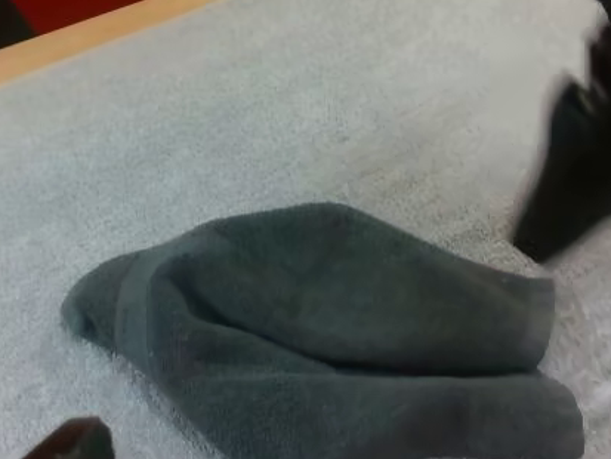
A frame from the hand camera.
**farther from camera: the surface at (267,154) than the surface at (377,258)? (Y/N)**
Y

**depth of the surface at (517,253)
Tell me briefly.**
The camera is separated from the surface at (517,253) by 0.535m.

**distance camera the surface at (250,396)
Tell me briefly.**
The distance from the camera to the surface at (250,396) is 0.432m.

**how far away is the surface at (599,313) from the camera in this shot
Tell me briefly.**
The surface at (599,313) sits 0.508m from the camera.

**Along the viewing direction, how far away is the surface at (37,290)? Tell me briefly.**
In this image, the depth of the surface at (37,290) is roughly 0.504m.

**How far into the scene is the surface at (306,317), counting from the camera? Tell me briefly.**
The surface at (306,317) has a depth from the camera of 0.455m.

